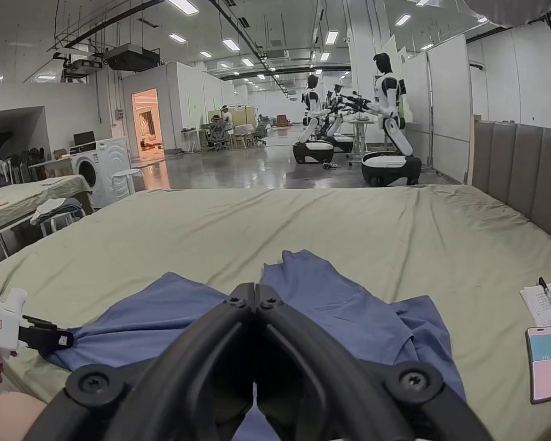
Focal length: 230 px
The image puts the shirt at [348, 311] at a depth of 0.4 meters.
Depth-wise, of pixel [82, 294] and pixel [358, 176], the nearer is pixel [82, 294].
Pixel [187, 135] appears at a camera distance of 6.9 meters.
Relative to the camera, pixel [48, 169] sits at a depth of 2.2 meters.
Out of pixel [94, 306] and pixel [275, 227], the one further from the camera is pixel [275, 227].
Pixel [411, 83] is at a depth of 3.0 meters.
